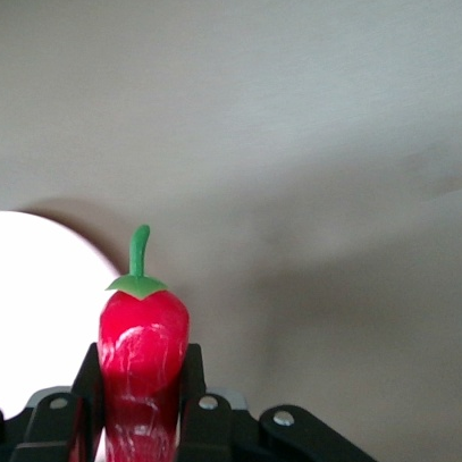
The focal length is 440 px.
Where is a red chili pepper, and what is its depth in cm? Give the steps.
Location: (142, 350)
Edges: (98, 347), (187, 347)
Size in pixels = 187 − 98 = 89 px
Real size ≈ 2.8 cm
Distance = focal length × real size ÷ size in pixels = 440 × 2.8 ÷ 89 = 13.8 cm
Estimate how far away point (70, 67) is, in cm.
30.0
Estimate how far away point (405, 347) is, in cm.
26.3
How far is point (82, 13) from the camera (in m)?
0.290
